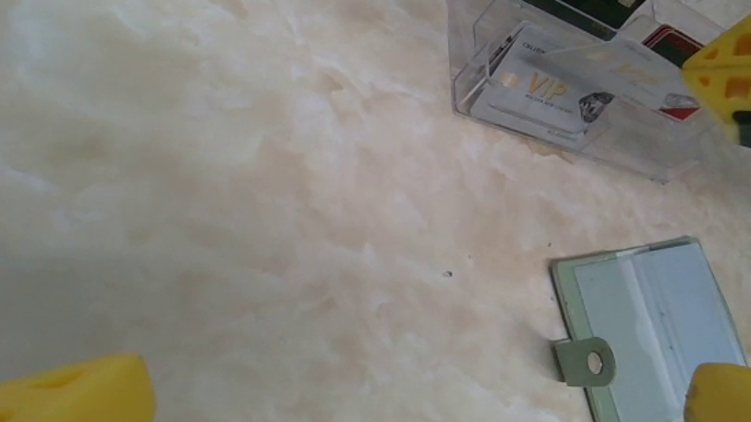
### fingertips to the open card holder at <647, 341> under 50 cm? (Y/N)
Y

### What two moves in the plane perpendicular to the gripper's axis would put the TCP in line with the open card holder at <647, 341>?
right by 13.4 cm, then down by 14.7 cm

